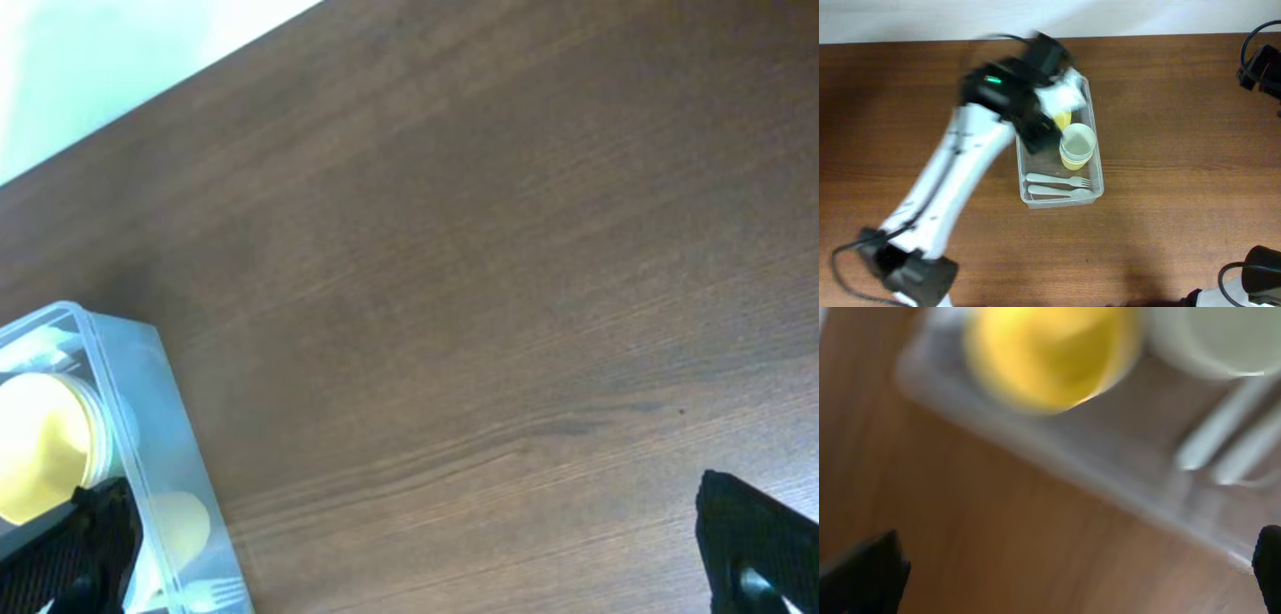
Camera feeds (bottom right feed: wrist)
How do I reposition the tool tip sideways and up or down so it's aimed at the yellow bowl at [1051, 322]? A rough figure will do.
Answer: Left by 3cm, up by 1cm.
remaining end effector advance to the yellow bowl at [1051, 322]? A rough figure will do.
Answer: 25cm.
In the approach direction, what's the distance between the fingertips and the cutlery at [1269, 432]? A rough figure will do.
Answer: 20cm.
